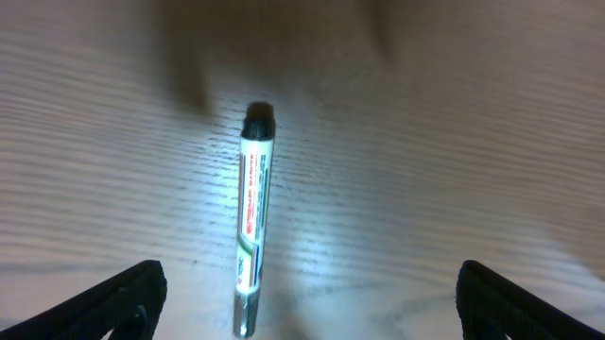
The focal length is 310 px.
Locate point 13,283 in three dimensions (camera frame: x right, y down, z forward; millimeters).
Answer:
(-166, 65, 174)

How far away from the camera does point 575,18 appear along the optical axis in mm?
145

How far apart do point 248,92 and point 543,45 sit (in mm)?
145

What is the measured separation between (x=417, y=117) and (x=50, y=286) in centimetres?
22.7

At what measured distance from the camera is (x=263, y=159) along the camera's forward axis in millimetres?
143

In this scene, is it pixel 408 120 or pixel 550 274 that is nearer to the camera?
pixel 408 120

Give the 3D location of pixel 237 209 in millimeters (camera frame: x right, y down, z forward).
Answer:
(-37, 21, 168)

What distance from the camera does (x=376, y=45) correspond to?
142 mm

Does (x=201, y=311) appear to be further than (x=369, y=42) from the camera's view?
Yes

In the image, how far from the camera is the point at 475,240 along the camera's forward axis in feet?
0.635

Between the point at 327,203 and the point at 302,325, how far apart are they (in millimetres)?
96

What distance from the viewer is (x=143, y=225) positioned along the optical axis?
0.167m

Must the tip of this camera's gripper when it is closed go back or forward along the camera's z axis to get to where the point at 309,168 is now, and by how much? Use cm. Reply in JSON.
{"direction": "forward", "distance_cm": 6.8}

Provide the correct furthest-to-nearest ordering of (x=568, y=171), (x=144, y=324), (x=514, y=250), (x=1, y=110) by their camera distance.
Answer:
(x=514, y=250)
(x=568, y=171)
(x=1, y=110)
(x=144, y=324)

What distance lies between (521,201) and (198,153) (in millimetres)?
189

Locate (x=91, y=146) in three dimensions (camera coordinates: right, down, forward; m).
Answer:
(-0.104, -0.012, 0.147)

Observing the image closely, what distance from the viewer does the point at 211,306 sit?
194 millimetres

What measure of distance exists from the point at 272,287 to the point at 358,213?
7.2cm

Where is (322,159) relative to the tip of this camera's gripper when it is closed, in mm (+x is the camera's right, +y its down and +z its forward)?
(10, -40, 66)

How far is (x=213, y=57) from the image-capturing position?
0.449 ft

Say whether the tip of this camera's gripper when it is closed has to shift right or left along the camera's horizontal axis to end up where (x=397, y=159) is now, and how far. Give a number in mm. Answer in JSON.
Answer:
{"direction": "right", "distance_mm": 51}

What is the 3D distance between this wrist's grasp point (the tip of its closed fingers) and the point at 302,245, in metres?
0.087

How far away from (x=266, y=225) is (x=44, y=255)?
124mm

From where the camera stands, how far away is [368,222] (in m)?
0.180

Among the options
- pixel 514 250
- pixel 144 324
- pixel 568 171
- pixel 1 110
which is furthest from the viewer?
pixel 514 250

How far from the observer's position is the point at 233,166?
0.159 metres

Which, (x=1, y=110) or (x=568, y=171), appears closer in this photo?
(x=1, y=110)
